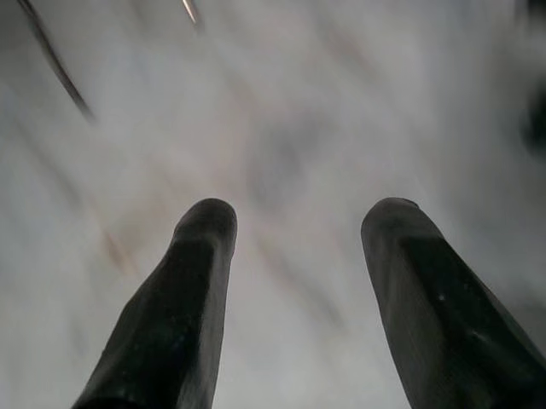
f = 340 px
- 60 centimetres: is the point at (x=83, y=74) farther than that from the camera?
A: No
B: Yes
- B
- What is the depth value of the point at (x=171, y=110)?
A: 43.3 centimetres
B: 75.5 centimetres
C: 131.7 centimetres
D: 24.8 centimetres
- B
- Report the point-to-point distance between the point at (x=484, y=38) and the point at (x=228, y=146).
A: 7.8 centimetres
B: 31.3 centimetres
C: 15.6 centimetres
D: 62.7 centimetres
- D
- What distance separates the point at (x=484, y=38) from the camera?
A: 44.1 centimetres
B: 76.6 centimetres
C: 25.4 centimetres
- B
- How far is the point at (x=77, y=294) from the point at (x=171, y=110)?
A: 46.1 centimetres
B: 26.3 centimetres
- A
